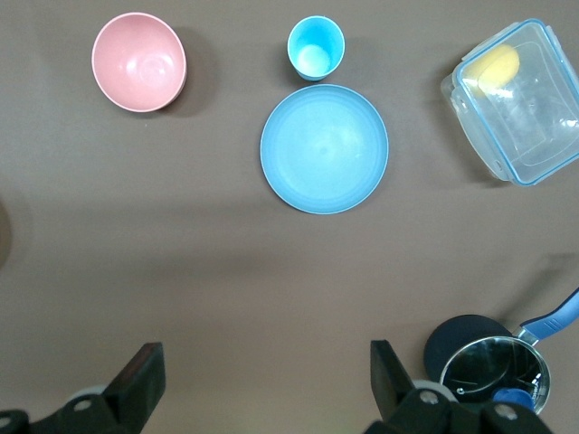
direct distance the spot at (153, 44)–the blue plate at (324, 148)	12 in
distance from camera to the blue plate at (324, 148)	22 in
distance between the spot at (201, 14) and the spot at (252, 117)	7 in
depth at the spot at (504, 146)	19 in
